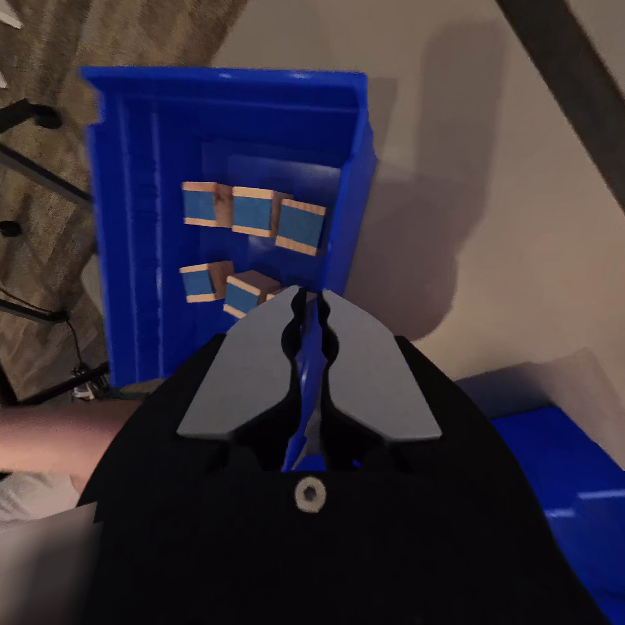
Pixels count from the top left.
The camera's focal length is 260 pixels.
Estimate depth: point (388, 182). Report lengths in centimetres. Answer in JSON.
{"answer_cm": 21.7}
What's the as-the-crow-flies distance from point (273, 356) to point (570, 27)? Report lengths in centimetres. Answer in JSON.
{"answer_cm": 25.9}
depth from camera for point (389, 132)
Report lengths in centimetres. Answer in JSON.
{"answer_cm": 20.8}
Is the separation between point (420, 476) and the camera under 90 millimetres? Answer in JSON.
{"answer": true}
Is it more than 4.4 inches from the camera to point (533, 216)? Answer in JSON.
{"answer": true}
